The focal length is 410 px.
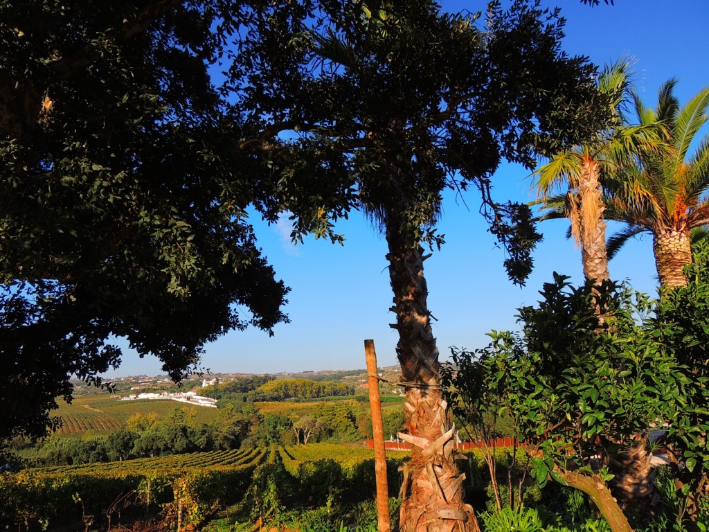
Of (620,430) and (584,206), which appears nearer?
(620,430)

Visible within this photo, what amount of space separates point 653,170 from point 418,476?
900 centimetres

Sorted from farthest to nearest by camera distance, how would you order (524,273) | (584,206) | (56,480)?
(56,480) > (584,206) > (524,273)

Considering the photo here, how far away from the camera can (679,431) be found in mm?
3783

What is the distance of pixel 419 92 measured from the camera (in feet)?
16.5

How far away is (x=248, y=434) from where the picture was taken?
70.6 m

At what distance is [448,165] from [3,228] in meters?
5.41

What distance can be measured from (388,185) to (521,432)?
313 centimetres

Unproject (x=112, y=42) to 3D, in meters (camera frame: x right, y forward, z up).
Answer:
(-2.30, 3.91, 2.12)

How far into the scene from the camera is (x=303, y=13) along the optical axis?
16.5ft

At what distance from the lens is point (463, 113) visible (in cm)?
584

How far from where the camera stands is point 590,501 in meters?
6.61

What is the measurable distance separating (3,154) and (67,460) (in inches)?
2284

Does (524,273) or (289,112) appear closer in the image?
(289,112)

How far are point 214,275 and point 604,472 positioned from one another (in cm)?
439

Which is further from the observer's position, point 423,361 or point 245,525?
point 245,525

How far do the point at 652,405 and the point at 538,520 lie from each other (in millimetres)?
2636

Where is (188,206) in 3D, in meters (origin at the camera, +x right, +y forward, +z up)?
(-1.87, 4.63, 0.67)

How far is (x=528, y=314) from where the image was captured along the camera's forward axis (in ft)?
14.6

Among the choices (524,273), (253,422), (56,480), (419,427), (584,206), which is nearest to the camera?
(419,427)

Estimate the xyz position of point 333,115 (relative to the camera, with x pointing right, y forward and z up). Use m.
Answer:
(-0.26, 5.01, 1.84)

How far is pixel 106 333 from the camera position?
7.30 metres

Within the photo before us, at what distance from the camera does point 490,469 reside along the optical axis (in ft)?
18.8
